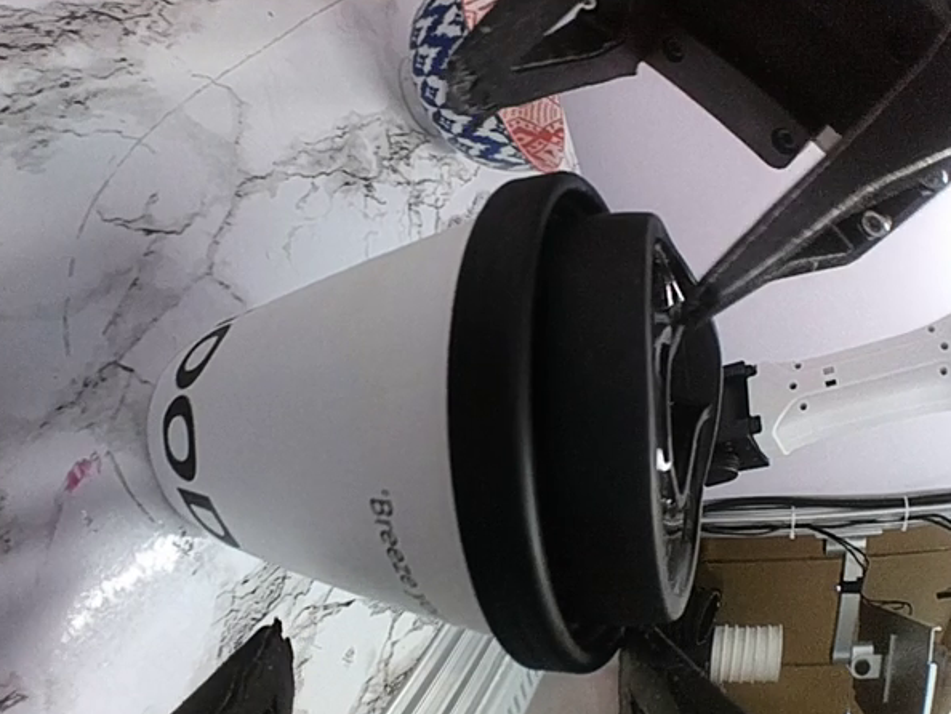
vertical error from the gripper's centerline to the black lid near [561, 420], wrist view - 5.6 centimetres up
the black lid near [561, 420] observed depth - 6.2 centimetres
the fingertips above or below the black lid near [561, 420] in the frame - below
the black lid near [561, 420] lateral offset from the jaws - 1.2 centimetres to the right
